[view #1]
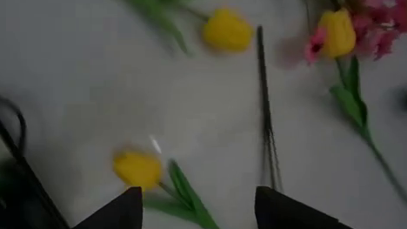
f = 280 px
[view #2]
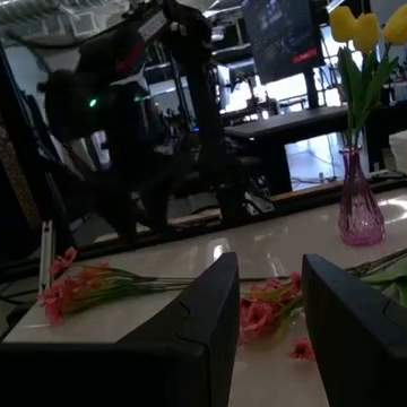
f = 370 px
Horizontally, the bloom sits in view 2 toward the right.
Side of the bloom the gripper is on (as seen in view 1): right
